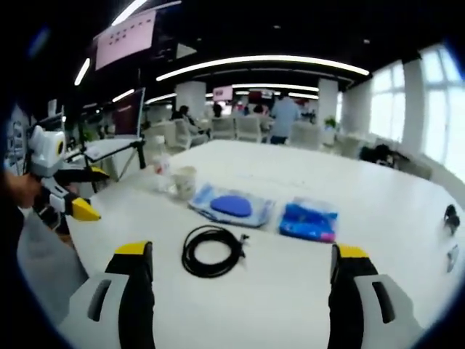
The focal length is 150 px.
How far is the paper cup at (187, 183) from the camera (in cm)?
42.1
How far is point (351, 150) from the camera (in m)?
2.56
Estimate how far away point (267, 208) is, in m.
0.37
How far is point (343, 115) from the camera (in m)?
4.76
